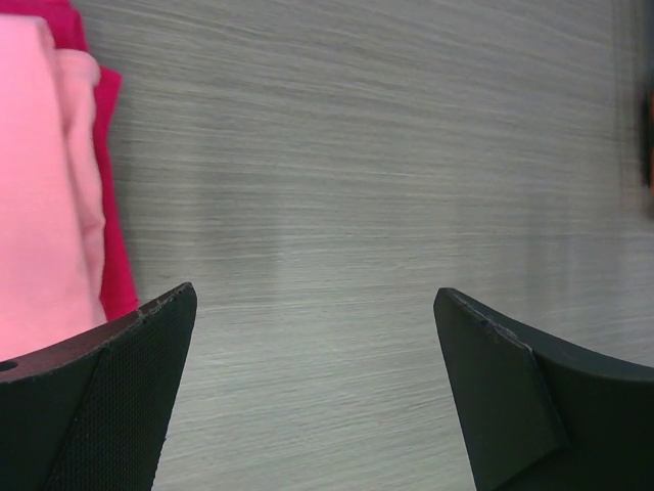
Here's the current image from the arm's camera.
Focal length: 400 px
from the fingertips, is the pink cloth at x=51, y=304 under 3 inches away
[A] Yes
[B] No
B
